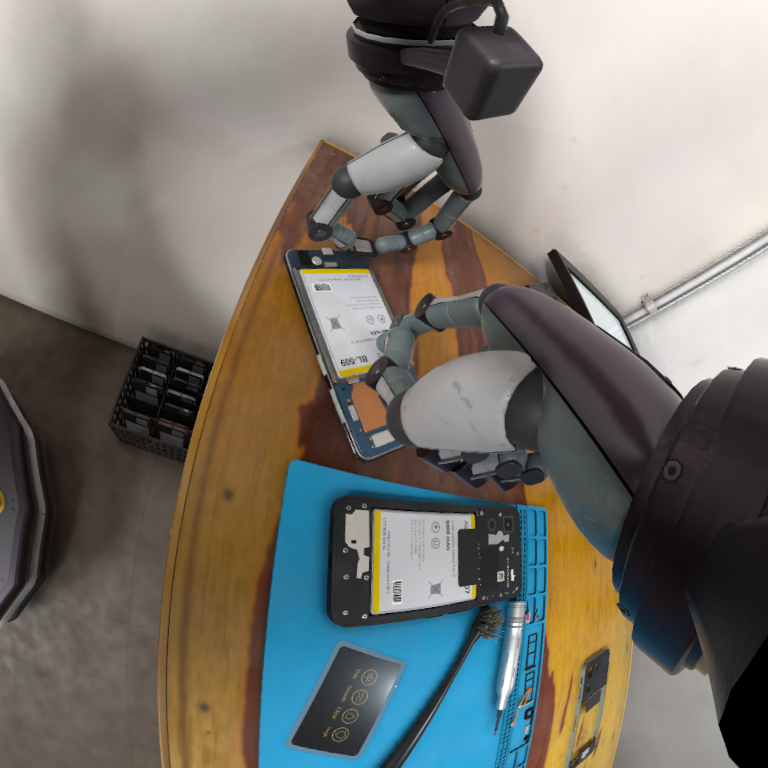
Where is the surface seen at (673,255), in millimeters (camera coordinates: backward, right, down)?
(-405, 483, -214)

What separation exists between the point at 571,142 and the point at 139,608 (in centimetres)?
119.6

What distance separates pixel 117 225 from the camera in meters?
0.432

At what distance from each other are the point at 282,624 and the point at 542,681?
26.3 cm

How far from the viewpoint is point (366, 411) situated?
218 mm

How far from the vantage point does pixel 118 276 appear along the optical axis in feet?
1.786

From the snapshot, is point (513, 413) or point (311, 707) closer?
point (513, 413)

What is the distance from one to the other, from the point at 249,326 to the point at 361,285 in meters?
0.095

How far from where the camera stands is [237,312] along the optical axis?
19.8 centimetres

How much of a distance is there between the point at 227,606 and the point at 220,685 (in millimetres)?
46

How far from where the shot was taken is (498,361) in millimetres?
86

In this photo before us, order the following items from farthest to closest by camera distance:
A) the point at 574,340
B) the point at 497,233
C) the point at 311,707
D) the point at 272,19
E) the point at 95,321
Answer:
the point at 95,321 → the point at 497,233 → the point at 272,19 → the point at 311,707 → the point at 574,340

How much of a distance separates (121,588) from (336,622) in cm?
81.6

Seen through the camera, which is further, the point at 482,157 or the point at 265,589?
the point at 482,157

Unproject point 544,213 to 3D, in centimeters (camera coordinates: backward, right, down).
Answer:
(-40.3, 22.3, -23.7)

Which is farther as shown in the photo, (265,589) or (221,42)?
(221,42)

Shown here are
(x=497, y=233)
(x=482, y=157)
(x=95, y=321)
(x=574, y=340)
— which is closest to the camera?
(x=574, y=340)

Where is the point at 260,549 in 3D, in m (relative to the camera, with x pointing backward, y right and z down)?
(-0.155, -0.063, 0.085)

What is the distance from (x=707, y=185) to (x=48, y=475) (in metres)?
1.322

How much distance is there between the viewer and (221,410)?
17.2 centimetres

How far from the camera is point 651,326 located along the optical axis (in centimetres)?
50.7

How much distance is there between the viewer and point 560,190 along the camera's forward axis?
36.6 cm

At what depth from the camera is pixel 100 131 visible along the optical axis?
274 mm
